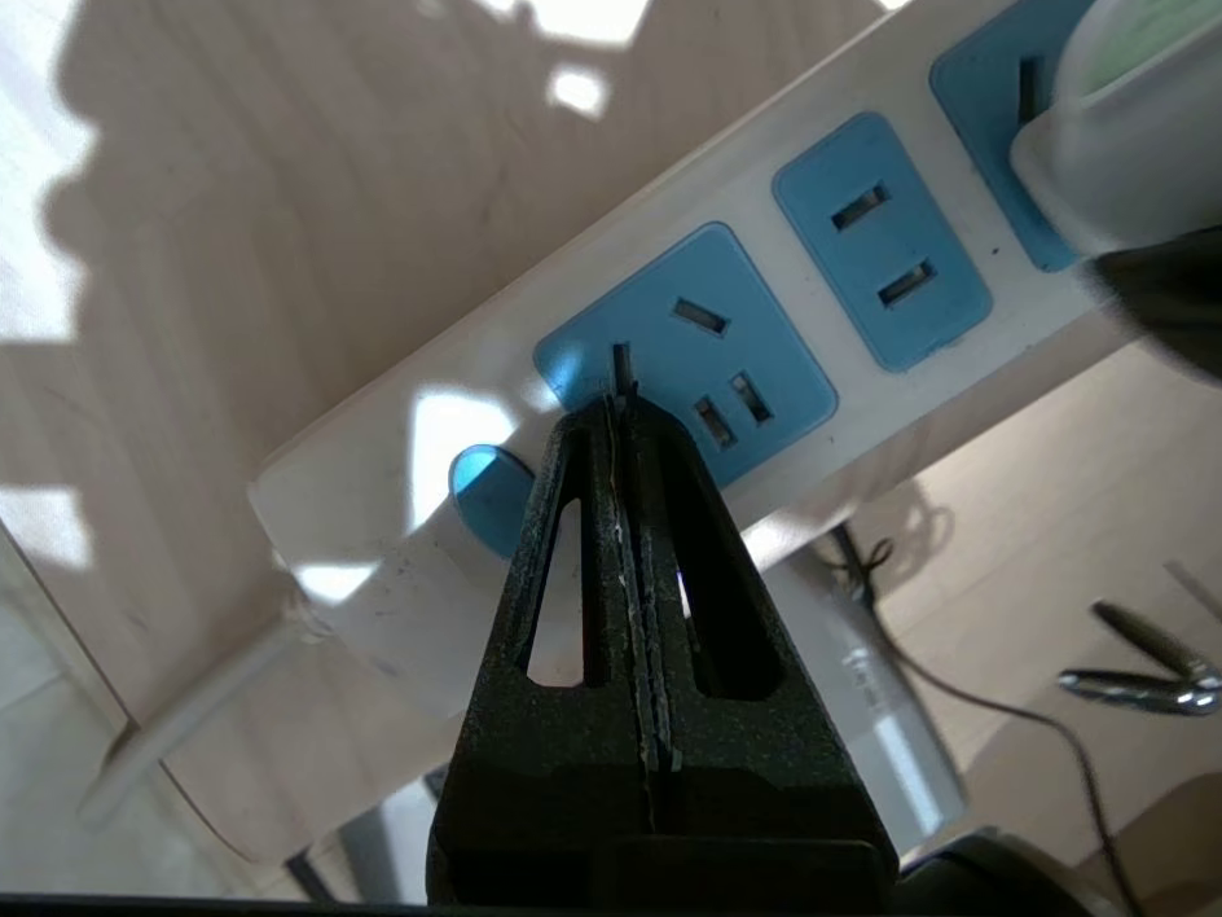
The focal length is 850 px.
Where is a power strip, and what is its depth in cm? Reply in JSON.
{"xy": [814, 245], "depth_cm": 12.5}
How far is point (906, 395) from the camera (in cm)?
13.2
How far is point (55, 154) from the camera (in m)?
0.139
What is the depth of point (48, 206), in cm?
14.0
